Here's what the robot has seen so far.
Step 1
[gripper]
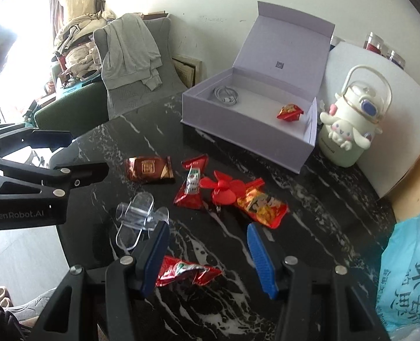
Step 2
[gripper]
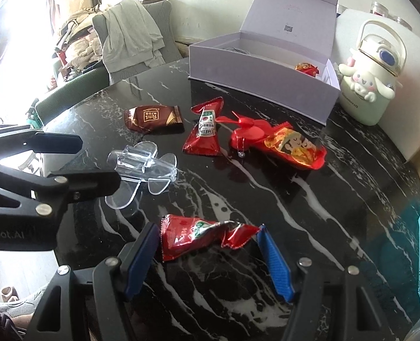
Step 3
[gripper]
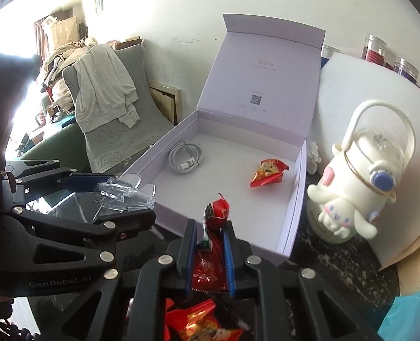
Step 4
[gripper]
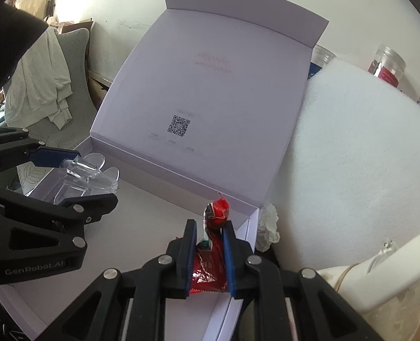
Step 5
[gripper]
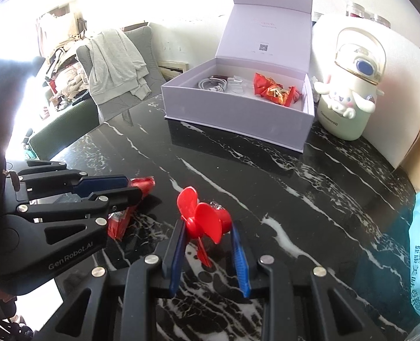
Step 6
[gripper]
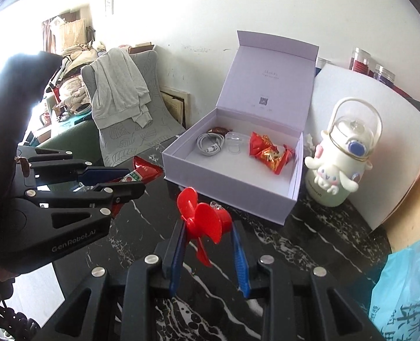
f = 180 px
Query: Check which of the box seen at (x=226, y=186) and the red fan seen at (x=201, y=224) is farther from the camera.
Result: box
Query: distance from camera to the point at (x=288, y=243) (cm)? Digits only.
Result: 24
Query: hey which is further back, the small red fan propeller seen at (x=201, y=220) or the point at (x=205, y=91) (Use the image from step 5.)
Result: point at (x=205, y=91)
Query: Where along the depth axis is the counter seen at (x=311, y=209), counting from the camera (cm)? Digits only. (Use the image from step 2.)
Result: 14
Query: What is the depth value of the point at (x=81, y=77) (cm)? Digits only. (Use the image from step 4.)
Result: 57
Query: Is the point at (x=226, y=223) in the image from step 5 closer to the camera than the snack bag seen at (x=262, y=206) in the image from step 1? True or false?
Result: true
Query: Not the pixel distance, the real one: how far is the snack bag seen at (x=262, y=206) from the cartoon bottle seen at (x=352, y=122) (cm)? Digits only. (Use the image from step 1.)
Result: 21
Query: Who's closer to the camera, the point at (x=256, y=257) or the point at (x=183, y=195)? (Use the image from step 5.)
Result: point at (x=256, y=257)
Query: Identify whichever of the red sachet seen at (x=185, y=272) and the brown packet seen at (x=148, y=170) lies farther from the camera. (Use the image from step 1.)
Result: brown packet
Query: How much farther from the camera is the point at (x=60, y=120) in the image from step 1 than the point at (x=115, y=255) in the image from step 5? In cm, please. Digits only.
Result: 56
